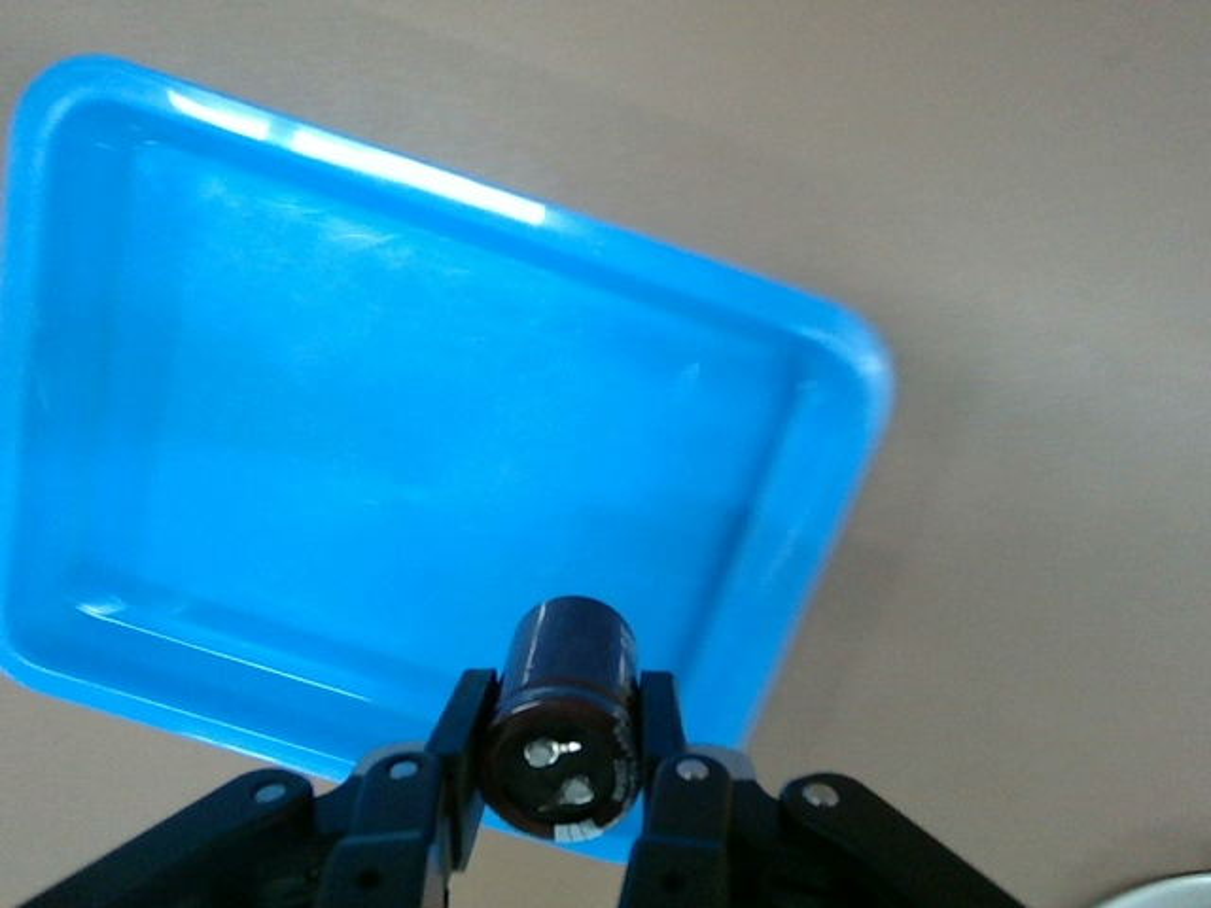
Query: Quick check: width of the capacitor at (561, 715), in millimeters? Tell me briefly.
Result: The span of the capacitor at (561, 715) from edge to edge is 27 mm.
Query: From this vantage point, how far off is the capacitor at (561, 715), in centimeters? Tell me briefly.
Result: From the lens, the capacitor at (561, 715) is about 12.4 cm away.
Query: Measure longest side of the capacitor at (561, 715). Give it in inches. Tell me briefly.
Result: The object referred to as the capacitor at (561, 715) is roughly 2.0 in long.
